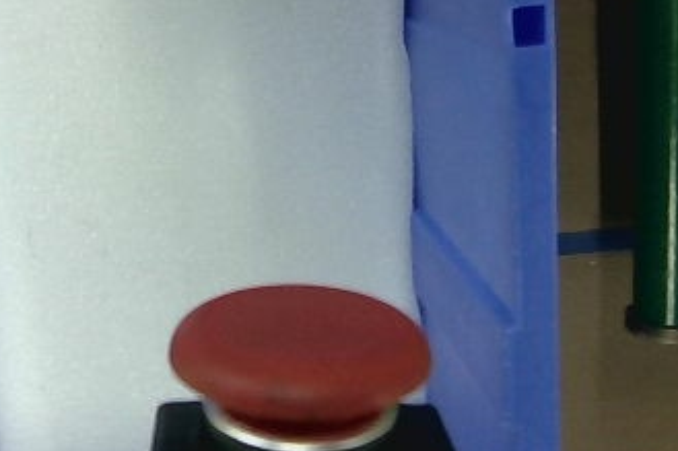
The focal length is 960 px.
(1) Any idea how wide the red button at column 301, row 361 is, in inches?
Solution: Around 1.4 inches across.
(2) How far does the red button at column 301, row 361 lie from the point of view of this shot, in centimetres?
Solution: Maybe 13.2 centimetres.
